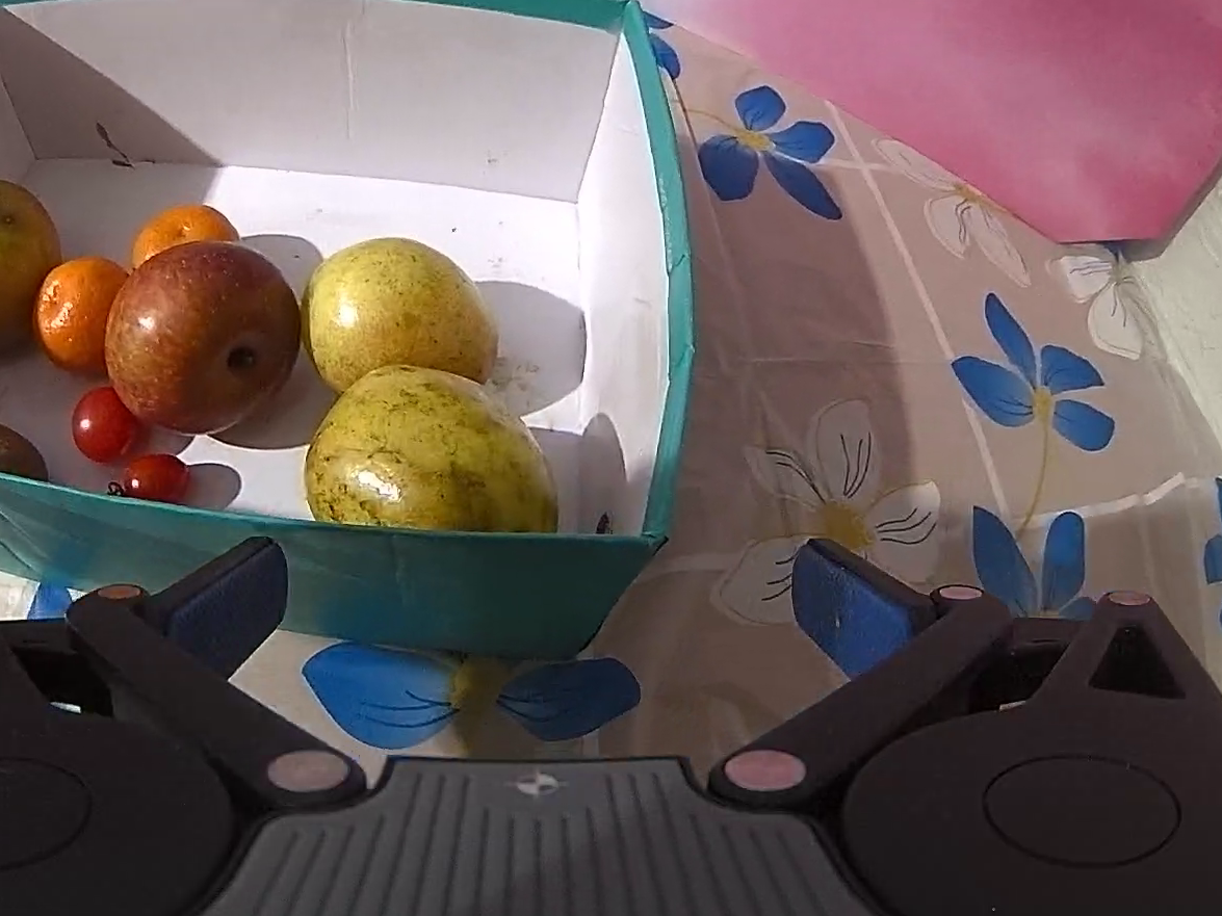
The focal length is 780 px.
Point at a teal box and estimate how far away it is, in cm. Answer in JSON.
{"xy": [494, 124], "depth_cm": 30.9}
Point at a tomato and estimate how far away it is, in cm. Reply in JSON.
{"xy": [101, 424], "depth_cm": 23.7}
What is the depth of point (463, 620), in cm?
19.3
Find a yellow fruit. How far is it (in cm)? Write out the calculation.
Pixel: (384, 302)
Opposite edges: (302, 318), (486, 306)
Size in the image = sqrt((486 - 302)^2 + (318 - 306)^2) = 184 px
Physical size ≈ 6.0 cm
Distance = focal length * physical size / size in the image = 780 * 6.0 / 184 = 25.4 cm
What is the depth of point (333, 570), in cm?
16.3
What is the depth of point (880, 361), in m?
0.319
